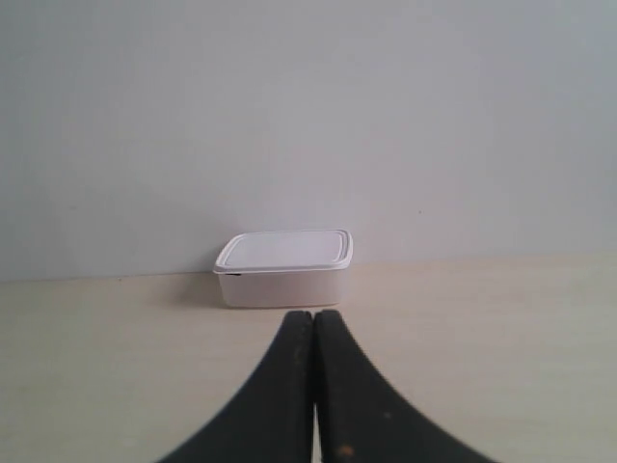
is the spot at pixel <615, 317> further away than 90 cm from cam No
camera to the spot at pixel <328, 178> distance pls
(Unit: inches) I'd estimate 26.1 in.
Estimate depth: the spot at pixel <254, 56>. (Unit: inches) The camera is 24.0 in from the spot at pixel <254, 56>.
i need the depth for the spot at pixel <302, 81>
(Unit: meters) 0.617 m or so.
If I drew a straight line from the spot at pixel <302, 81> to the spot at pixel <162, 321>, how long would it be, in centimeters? My estimate is 35.6 cm.
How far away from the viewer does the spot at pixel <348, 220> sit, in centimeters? Close to 68.5 cm.
